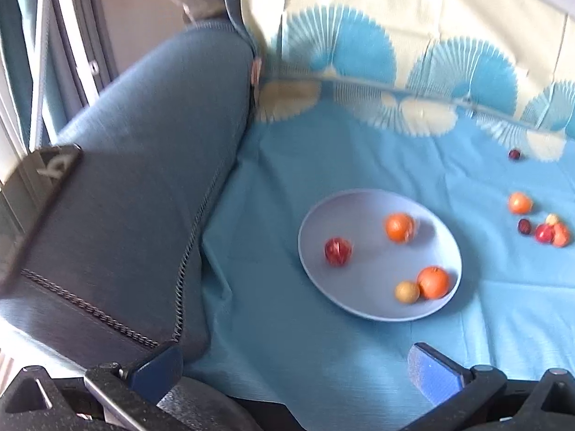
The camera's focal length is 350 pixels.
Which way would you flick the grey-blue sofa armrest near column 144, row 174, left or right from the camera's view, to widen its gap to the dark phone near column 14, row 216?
right
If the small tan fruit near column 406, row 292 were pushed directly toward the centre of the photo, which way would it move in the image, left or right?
left
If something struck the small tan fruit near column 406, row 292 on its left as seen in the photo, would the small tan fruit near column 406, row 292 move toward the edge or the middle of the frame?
the edge
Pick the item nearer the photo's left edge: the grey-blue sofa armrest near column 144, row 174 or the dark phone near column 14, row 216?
the dark phone
